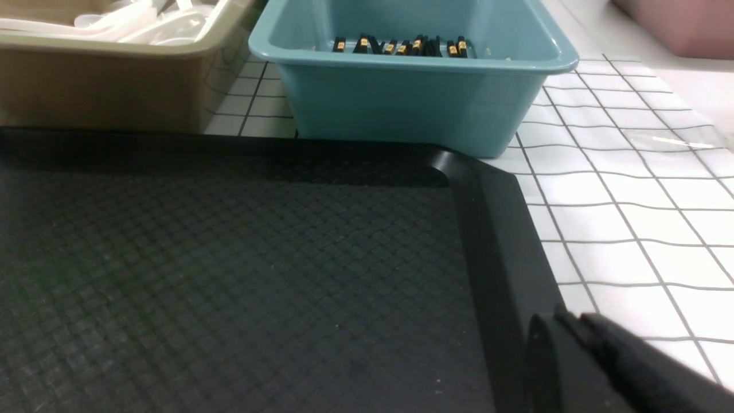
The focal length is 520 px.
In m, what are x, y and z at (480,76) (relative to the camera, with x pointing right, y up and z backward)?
(0.069, 0.094, -0.349)

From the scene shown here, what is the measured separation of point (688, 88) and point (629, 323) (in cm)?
35.4

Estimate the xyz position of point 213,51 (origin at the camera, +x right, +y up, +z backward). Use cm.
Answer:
(-11.5, 11.5, -36.5)

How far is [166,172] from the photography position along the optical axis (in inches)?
14.96

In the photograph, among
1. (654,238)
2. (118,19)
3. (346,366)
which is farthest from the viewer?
(118,19)

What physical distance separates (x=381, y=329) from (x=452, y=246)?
8.1 centimetres

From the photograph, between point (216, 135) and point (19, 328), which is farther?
point (216, 135)

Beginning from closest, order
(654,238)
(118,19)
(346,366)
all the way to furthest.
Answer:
1. (346,366)
2. (654,238)
3. (118,19)

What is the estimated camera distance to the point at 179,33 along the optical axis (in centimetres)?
45.8

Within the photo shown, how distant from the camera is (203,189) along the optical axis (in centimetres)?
36.8

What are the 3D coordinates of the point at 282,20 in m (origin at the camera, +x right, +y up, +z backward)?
(-0.075, 0.154, -0.411)

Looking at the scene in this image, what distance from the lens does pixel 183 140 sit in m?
0.397

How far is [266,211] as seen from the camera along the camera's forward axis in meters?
0.351

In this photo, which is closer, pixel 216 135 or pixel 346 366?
pixel 346 366

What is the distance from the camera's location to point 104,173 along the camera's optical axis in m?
0.377

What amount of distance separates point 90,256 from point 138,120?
0.428 ft

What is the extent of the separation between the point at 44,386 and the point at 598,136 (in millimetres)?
429

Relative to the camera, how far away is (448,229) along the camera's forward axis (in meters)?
0.342

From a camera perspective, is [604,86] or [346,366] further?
[604,86]

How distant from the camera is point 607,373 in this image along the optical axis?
0.293 ft

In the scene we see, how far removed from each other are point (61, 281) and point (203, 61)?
0.173 meters

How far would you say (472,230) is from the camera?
0.332 m

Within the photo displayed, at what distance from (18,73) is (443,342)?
340 mm
